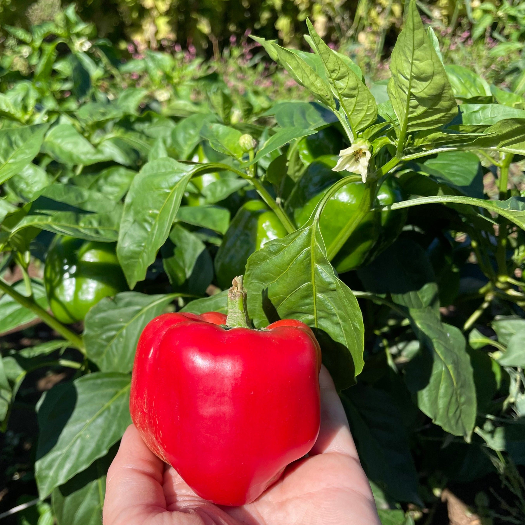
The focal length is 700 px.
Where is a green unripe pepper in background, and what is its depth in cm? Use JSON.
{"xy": [343, 212], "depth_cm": 40.3}
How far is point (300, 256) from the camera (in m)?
0.362
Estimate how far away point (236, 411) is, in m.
0.346
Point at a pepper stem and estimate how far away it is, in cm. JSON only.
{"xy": [237, 305], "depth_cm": 36.5}
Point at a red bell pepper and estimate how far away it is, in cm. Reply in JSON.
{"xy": [227, 398], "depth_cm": 34.5}
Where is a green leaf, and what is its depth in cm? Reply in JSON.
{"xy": [304, 290], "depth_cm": 36.9}
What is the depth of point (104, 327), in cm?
43.6
